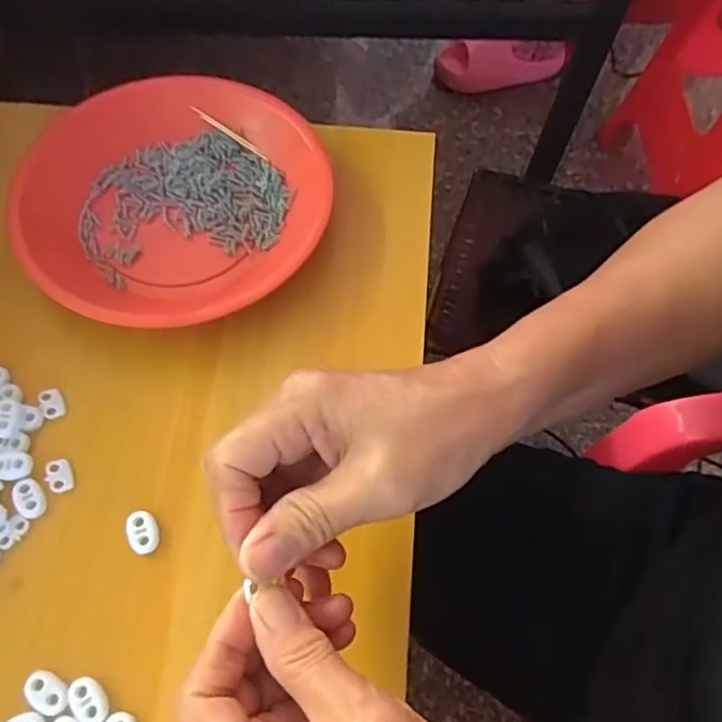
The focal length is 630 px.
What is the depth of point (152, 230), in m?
0.386
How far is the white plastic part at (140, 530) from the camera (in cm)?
32.6
